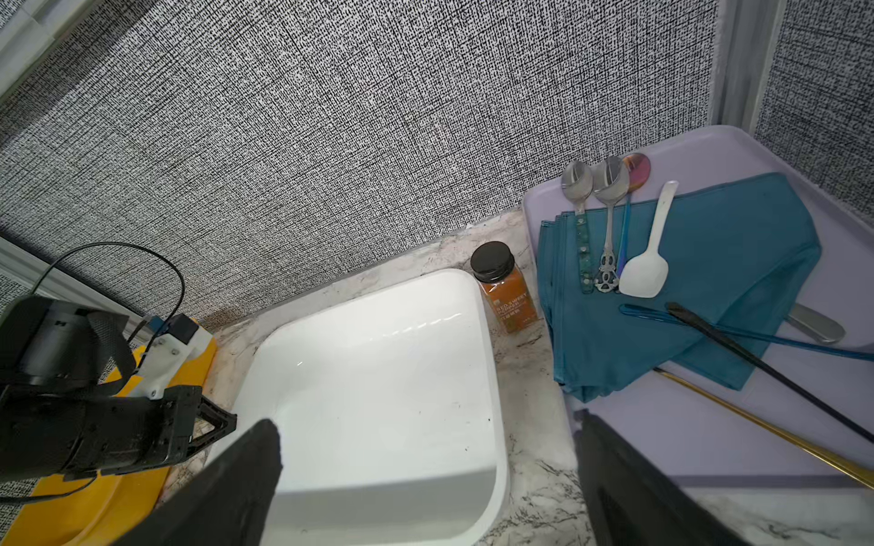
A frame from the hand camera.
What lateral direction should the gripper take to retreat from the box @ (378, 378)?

Right

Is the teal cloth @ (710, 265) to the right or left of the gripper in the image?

Right

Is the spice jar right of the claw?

Yep

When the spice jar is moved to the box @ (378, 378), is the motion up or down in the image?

Down

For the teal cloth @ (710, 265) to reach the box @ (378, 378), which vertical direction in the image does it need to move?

Down

